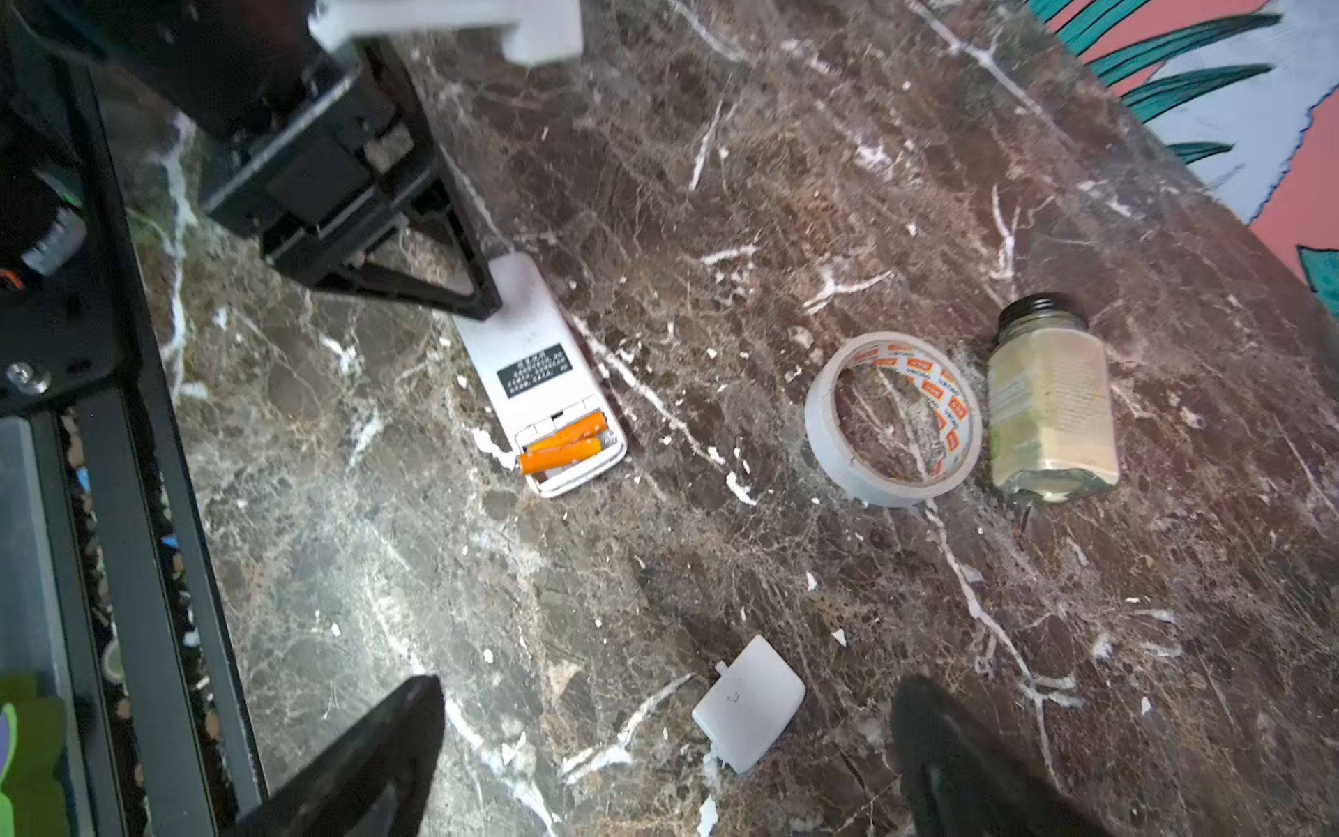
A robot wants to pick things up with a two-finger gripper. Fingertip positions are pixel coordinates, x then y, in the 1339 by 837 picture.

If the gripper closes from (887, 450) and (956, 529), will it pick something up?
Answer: Yes

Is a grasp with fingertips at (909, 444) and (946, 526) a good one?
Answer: Yes

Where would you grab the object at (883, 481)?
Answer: [[911, 460], [950, 511]]

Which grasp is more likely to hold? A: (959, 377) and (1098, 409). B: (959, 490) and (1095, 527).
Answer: A

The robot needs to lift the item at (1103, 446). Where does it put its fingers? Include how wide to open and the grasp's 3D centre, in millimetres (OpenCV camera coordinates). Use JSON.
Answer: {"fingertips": [[974, 423], [1094, 503]], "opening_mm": 75, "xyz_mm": [210, 14, 266]}

